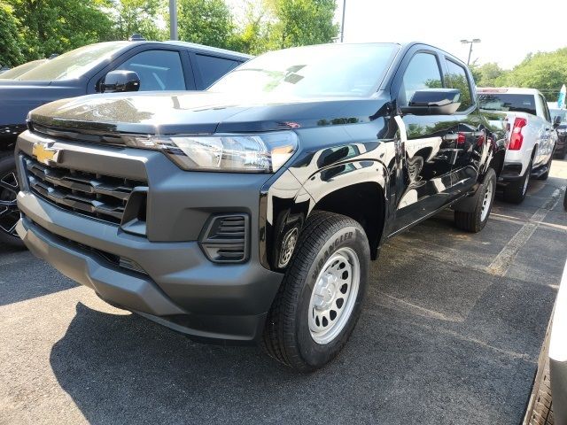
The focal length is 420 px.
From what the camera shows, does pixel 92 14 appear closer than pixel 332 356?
No

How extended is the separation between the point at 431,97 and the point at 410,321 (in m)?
1.45

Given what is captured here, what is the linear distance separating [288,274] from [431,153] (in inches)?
66.9

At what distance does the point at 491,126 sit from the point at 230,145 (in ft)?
12.4

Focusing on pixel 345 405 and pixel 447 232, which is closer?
pixel 345 405

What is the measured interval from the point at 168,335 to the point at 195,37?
2688cm

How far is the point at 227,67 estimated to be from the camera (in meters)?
5.00

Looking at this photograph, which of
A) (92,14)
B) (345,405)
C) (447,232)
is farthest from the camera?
(92,14)

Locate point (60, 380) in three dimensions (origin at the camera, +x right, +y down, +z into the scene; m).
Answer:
(-1.11, 0.84, 2.11)

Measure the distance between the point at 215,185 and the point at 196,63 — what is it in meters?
3.51

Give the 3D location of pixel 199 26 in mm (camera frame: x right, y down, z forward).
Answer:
(-5217, -11620, 26422)

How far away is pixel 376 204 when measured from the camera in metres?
2.53

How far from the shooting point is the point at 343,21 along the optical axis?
1620 centimetres

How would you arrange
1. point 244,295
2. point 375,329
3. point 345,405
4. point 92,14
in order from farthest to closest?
point 92,14 → point 375,329 → point 345,405 → point 244,295

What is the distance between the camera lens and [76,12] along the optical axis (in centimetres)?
1681

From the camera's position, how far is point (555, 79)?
247 ft

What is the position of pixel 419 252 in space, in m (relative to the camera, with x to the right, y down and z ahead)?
(1.35, 0.40, 4.22)

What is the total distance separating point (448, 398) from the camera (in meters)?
2.10

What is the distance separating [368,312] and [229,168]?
5.69 ft

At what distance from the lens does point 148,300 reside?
1687mm

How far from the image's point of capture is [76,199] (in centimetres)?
196

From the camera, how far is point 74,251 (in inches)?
75.5

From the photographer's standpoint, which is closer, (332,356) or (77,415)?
(77,415)
